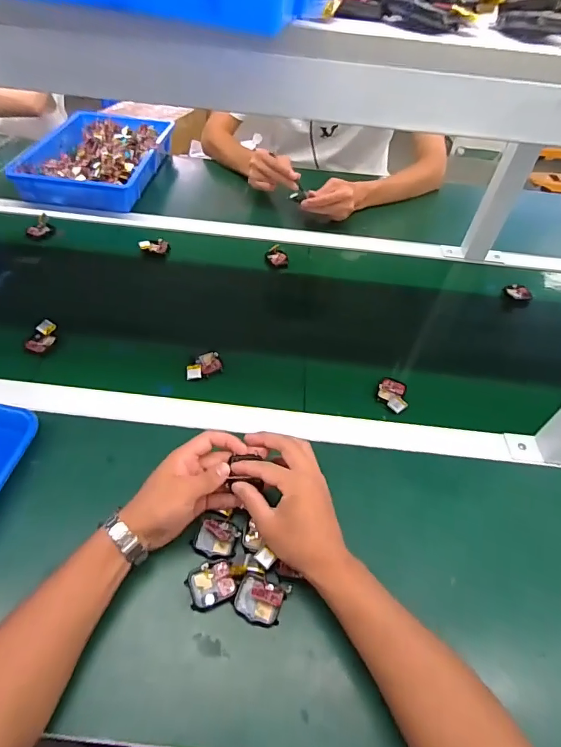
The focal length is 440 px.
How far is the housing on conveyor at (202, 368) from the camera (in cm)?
62.2
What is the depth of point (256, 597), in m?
0.417
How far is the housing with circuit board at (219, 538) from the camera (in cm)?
45.7
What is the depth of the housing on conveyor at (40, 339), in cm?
63.4
